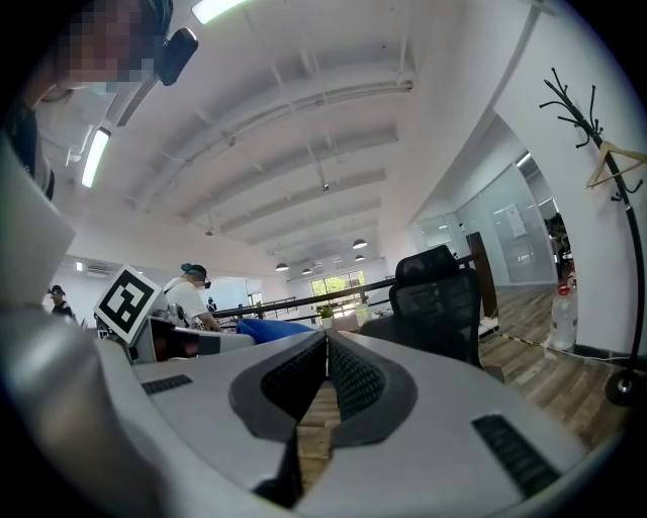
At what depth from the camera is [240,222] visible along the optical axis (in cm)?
440.5

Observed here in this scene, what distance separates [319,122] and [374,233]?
16.009ft

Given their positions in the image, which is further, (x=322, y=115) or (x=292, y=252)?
(x=292, y=252)

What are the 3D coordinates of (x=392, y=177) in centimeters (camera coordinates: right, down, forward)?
(165.2, -205.4, 349.8)

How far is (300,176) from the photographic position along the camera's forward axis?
10.946 ft

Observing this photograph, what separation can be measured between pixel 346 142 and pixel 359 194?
6.612ft

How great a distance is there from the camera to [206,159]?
1815 mm

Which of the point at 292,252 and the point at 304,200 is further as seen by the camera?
the point at 292,252

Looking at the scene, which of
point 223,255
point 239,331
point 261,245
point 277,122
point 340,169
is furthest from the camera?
point 261,245

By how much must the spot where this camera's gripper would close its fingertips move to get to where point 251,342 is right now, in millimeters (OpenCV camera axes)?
(-82, 45, 47)

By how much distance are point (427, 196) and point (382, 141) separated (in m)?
1.421

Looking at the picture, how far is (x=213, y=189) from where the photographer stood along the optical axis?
9.370ft

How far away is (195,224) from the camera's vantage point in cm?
343.3

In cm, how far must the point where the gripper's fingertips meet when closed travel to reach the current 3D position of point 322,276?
624.1

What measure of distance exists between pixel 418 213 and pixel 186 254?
6.599 metres

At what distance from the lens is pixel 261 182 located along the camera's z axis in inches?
114.45

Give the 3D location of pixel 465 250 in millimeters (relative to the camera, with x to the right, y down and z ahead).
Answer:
(3941, -216, 3538)

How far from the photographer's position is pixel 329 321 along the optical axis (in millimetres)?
1347

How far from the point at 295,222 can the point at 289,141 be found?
3.105m

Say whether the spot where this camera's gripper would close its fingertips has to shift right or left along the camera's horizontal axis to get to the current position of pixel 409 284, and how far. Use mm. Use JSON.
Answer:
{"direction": "right", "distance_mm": 496}

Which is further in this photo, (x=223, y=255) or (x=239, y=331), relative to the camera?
(x=223, y=255)

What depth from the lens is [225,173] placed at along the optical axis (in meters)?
2.572

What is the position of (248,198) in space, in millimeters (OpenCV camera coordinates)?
(-2083, -1543, 3601)

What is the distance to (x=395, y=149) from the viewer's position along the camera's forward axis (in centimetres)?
279.3

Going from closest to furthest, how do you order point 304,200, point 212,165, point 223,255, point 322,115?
1. point 322,115
2. point 212,165
3. point 304,200
4. point 223,255

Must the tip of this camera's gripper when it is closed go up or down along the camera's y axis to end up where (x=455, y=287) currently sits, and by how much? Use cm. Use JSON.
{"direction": "down", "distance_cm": 9.7}

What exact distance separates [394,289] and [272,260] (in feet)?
20.754
